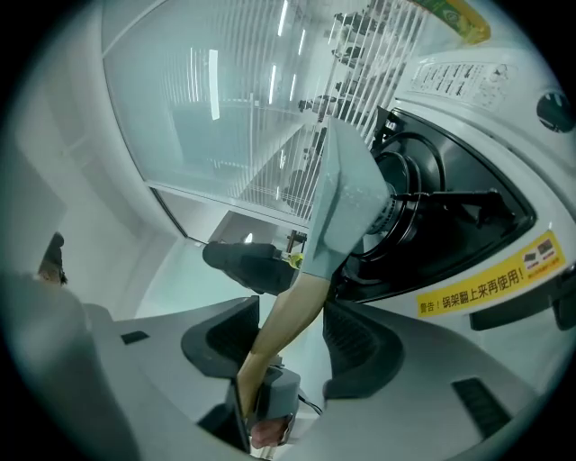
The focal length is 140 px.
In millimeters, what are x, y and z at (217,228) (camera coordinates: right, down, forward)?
(-1072, -64, 1898)

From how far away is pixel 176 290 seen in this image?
1.27m

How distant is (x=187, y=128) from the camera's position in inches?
17.79

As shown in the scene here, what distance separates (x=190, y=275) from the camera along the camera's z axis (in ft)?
4.60

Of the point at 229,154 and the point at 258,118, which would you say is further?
the point at 229,154

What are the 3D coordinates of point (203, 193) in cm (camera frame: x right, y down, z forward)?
(-56.3, -26.1, 79.5)

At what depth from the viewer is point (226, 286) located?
4.721 feet

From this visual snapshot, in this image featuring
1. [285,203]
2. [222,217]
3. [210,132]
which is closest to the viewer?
[210,132]

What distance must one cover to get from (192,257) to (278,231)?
1.41 meters

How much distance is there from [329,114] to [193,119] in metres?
0.56

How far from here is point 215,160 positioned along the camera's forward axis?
0.59 m

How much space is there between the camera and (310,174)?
1.836 ft

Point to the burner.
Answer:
[423, 203]

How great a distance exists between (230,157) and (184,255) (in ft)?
5.12

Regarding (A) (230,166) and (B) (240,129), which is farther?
(A) (230,166)

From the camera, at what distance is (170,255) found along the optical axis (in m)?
1.44

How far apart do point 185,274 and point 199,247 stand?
383mm

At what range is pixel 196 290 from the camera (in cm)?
133.8
